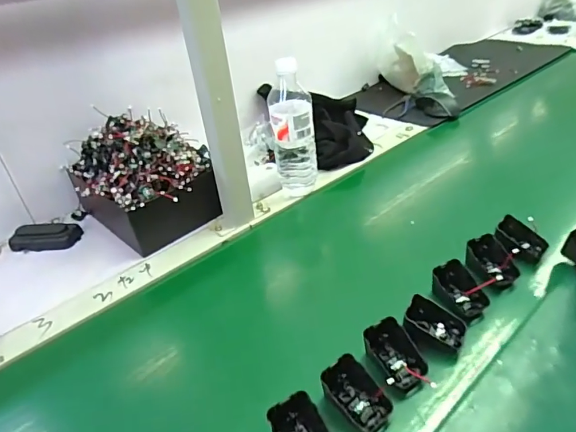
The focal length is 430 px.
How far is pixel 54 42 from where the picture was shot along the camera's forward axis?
2.271ft

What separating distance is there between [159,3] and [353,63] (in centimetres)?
55.7

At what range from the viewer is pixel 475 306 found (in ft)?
1.67

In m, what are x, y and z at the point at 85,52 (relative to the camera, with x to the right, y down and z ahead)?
(-0.331, -0.267, 0.721)

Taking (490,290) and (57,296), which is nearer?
(490,290)

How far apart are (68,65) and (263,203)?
1.265ft

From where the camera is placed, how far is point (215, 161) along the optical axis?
0.65 meters

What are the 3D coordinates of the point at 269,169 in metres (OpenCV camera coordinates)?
(-0.035, -0.090, 0.848)

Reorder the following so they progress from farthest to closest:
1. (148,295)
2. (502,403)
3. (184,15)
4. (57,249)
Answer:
1. (57,249)
2. (148,295)
3. (184,15)
4. (502,403)

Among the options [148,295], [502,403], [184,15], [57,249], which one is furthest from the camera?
[57,249]

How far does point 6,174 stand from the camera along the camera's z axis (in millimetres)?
705

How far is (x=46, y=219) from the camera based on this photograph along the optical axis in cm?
76.1

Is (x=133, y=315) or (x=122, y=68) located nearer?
(x=133, y=315)

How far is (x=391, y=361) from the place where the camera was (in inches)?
18.00

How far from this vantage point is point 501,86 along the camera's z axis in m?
1.11

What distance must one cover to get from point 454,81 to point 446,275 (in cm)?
80.6

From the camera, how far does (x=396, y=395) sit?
436mm

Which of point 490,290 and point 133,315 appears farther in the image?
point 133,315

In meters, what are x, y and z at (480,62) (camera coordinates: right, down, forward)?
(0.584, -0.466, 1.291)

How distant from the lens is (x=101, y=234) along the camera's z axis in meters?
0.74

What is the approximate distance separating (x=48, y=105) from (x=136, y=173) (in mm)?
208

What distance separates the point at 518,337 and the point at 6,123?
0.78 metres

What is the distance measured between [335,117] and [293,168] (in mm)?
244
